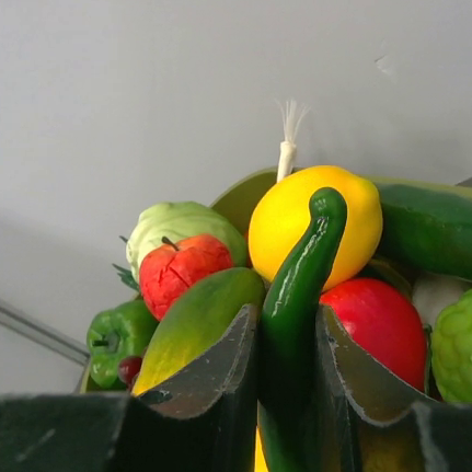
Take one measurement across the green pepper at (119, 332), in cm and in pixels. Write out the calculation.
True span ≈ 7.9 cm
Endpoints: (95, 381), (137, 297)
Apparent span = sqrt((137 - 95)^2 + (381 - 297)^2) = 94 px
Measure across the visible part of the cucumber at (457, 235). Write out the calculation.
True span ≈ 4.0 cm
Endpoints: (449, 274), (467, 197)
Apparent span = sqrt((467 - 449)^2 + (274 - 197)^2) = 79 px
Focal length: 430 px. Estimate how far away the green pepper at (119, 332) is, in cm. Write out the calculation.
Depth = focal length * true span / apparent span = 430 * 7.9 / 94 = 36.1 cm
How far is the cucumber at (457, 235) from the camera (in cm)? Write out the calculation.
Depth = focal length * true span / apparent span = 430 * 4.0 / 79 = 21.8 cm
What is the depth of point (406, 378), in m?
0.201
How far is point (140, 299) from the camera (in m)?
0.381
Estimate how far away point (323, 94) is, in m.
0.435
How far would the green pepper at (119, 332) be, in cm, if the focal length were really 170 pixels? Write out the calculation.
Depth = focal length * true span / apparent span = 170 * 7.9 / 94 = 14.3 cm
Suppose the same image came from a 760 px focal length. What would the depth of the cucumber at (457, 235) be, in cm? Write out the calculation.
Depth = focal length * true span / apparent span = 760 * 4.0 / 79 = 38.5 cm
